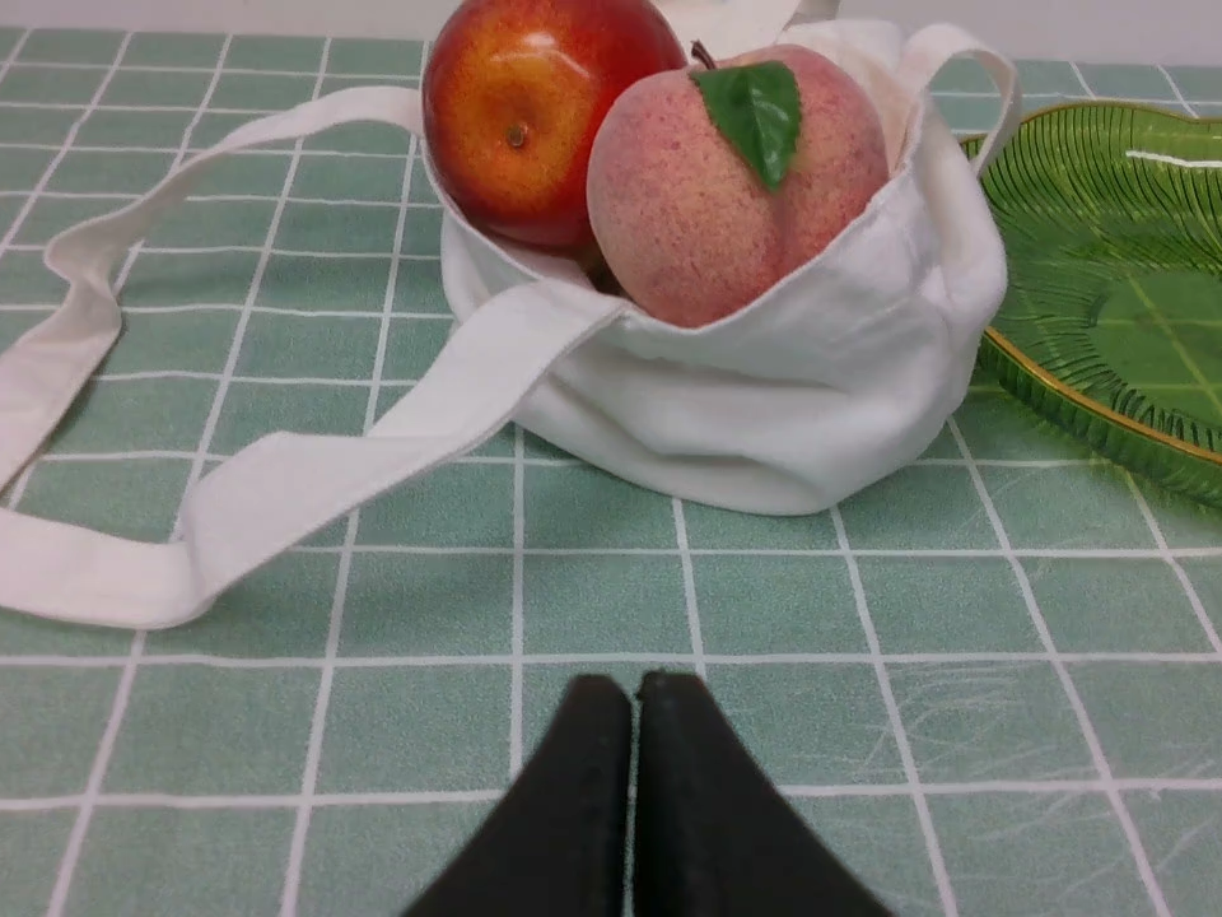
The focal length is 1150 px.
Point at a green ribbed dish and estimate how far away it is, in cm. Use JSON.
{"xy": [1206, 335], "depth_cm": 42.7}
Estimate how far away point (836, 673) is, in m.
0.30
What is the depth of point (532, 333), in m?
0.28
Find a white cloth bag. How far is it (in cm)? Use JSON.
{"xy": [759, 412], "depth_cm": 30.1}
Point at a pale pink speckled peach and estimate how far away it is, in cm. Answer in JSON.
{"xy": [703, 233], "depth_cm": 26.6}
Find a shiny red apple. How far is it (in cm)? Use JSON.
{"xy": [533, 59], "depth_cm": 30.8}
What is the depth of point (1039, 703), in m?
0.30
